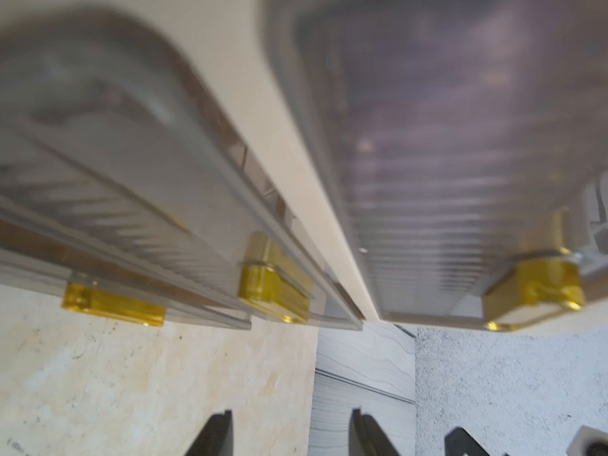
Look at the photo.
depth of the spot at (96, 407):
0.177m.
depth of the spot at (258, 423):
0.405m.
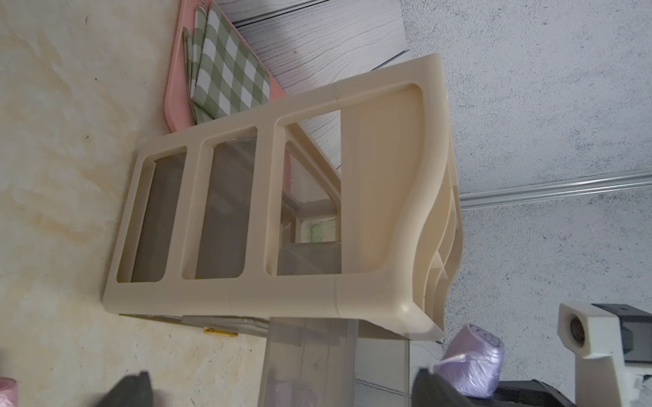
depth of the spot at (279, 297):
0.215m.
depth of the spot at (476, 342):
0.268m.
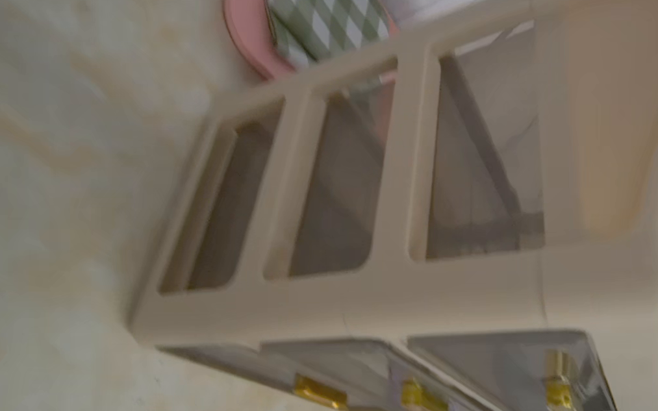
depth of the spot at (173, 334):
0.225m.
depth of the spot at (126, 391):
0.244m.
